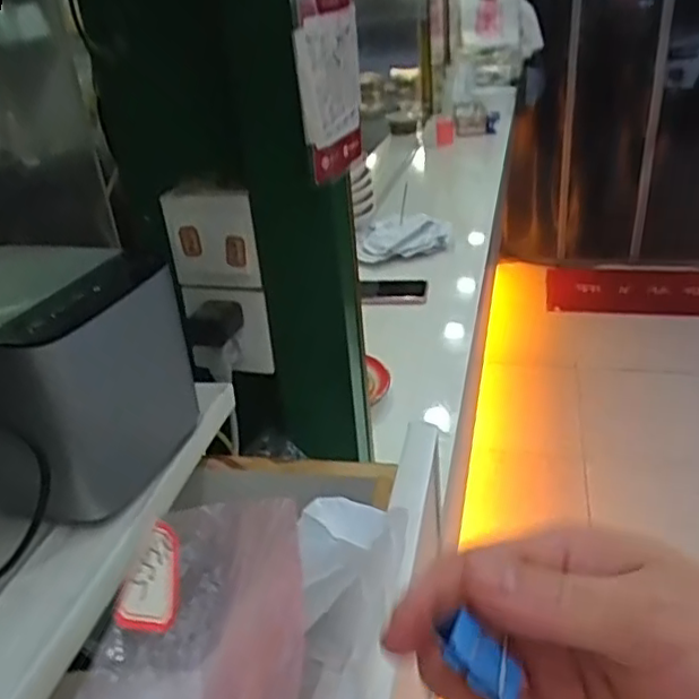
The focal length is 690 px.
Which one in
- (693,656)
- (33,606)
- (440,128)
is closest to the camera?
(693,656)

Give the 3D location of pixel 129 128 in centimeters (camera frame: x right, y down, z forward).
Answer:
(-20.6, -20.7, 64.4)

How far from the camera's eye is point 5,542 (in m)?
0.393

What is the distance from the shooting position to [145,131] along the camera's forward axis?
2.094 ft

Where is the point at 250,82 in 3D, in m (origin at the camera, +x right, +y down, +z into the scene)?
(-0.079, -0.213, 0.549)

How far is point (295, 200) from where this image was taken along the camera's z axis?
1.870 feet

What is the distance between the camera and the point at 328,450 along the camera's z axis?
707mm

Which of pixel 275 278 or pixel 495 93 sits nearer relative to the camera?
pixel 275 278

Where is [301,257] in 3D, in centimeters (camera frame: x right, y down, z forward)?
(-4.2, -8.1, 60.4)

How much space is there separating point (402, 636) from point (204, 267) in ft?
1.480

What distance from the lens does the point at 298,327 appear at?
25.62 inches

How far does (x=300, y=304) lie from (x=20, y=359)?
32.2cm

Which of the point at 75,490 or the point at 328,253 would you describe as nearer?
the point at 75,490

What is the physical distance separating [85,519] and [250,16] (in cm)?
37.5

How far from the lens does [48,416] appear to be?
1.175ft

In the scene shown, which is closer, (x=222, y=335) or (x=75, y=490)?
(x=75, y=490)

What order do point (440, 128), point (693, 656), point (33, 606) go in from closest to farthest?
point (693, 656), point (33, 606), point (440, 128)

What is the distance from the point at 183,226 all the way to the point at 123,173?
0.109 metres

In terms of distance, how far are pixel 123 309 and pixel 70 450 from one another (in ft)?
0.273

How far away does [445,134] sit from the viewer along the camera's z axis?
226.8 centimetres

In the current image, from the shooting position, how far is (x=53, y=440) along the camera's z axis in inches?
14.35

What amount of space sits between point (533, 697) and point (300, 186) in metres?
0.410

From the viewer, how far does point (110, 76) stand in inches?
24.50
